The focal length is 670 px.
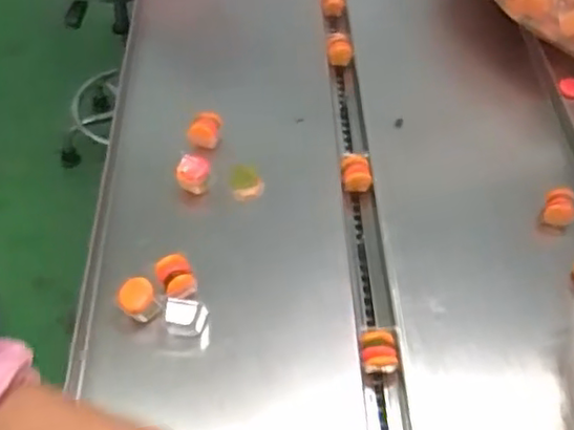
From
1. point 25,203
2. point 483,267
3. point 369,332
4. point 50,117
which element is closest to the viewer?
point 369,332

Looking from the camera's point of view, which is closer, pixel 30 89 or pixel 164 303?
pixel 164 303

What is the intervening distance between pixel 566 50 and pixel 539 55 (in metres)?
0.037

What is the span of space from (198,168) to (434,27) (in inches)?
24.18

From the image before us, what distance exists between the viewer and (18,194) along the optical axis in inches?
65.88

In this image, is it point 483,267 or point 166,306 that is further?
point 483,267

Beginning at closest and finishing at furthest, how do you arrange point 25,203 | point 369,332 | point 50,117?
point 369,332
point 25,203
point 50,117

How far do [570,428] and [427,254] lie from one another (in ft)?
2.186

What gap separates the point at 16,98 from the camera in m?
1.823

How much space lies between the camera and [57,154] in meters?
1.738

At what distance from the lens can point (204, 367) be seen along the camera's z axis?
0.581 meters

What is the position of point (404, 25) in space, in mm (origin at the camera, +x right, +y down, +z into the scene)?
(205, -331, 1152)

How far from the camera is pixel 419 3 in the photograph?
1.123 meters

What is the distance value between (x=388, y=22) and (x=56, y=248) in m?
0.934

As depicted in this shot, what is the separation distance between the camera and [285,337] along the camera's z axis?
58.5cm

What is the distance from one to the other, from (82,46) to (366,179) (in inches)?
57.36

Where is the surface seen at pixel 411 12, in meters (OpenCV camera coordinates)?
(0.216, -0.350, 1.138)

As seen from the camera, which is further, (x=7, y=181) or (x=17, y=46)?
(x=17, y=46)

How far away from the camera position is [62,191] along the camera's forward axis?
1.693m

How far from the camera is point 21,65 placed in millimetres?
1876

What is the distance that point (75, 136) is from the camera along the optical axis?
5.379ft

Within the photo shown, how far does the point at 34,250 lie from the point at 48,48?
0.644 m

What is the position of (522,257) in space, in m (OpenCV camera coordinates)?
(0.390, 0.071, 1.083)
